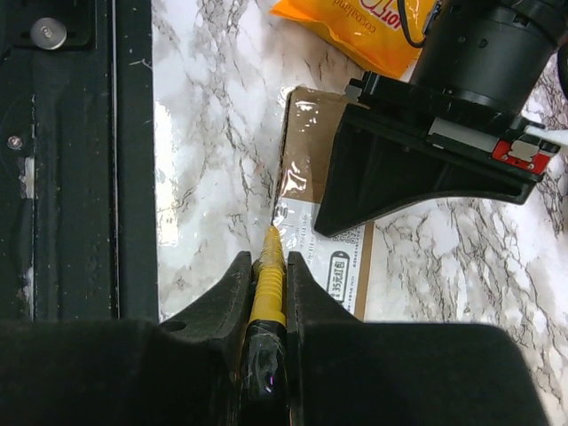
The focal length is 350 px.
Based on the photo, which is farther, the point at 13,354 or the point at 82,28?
the point at 82,28

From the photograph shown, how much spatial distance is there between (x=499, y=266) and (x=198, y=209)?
28.4 cm

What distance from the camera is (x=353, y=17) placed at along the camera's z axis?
28.8cm

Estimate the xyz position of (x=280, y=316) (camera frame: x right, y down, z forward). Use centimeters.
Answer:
(-0.1, 2.7, 9.2)

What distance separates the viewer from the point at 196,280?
30.0 cm

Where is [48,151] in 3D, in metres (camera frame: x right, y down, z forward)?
(-0.208, -0.055, 0.301)

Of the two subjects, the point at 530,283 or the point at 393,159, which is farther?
the point at 530,283

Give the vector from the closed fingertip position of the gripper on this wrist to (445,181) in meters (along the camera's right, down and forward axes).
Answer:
(0.086, -0.036, 0.025)

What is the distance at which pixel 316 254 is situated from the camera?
0.238 metres

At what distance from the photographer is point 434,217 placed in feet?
1.070

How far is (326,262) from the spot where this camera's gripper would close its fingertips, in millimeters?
96

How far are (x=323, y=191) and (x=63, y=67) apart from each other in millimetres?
264

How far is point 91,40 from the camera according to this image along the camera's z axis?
1.032ft

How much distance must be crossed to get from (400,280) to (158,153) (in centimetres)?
24.7

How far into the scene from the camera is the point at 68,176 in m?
0.301

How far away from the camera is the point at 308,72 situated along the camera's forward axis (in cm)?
33.2

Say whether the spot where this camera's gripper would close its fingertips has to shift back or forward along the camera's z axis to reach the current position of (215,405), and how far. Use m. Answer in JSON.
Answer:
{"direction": "back", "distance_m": 0.085}

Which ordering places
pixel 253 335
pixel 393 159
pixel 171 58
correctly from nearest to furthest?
pixel 253 335
pixel 393 159
pixel 171 58

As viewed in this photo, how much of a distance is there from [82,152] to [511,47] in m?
0.318

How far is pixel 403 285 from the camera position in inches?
12.43

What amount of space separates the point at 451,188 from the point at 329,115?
0.359 ft

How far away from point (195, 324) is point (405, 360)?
5.6 centimetres

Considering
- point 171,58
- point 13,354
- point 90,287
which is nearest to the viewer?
point 13,354

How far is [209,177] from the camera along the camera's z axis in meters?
0.312

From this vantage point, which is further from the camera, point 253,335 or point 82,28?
point 82,28

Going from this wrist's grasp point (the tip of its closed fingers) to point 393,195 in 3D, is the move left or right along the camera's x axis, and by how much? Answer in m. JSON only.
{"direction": "right", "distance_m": 0.067}

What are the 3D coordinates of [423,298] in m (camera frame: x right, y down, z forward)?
(0.125, 0.076, 0.316)
